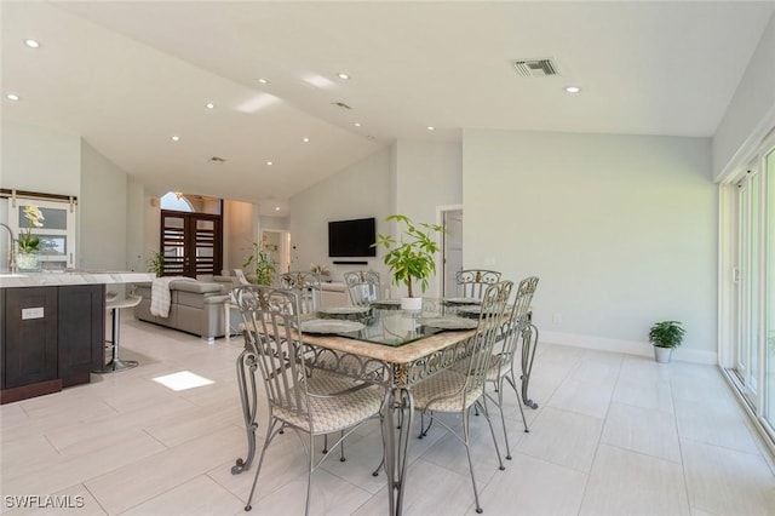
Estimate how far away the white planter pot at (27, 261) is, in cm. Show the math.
Edges: (15, 261), (39, 261)
Physical span ≈ 23.9 cm
Span in the image = 39 - 15 = 24 px
Focal length ≈ 380 px
Depth = focal length * physical span / span in the image = 380 * 23.9 / 24 = 378.4 cm
